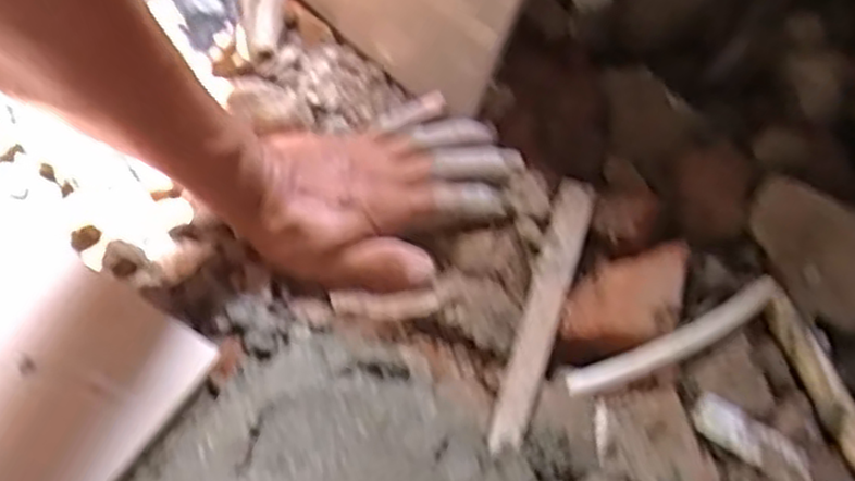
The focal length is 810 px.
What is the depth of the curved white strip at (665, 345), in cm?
41.6
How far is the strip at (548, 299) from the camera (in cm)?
43.0
